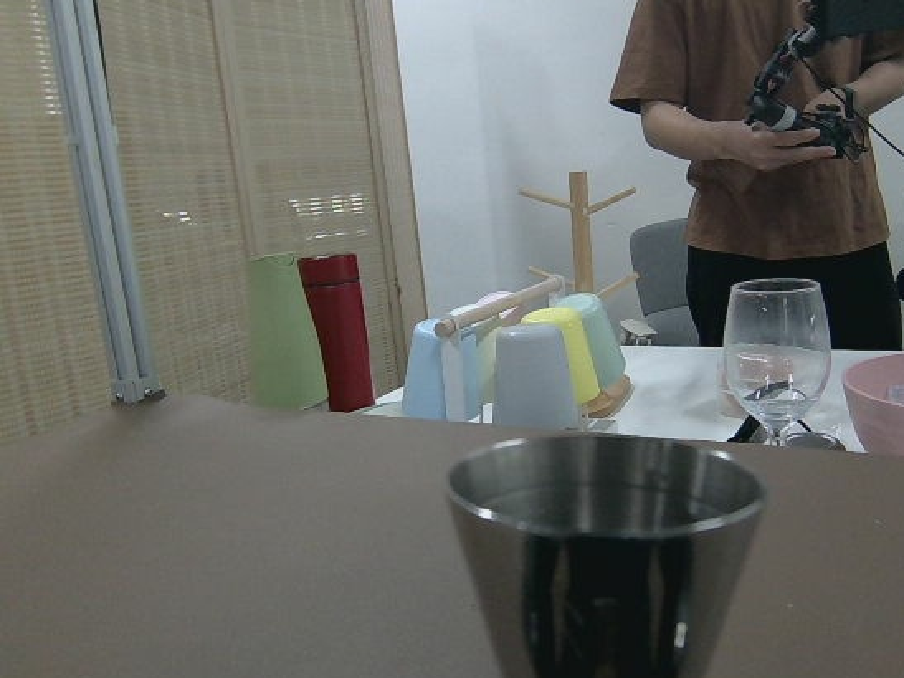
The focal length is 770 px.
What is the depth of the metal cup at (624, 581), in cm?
12.7
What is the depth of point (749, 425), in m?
0.736
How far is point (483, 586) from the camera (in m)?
0.130
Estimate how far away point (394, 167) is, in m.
2.013
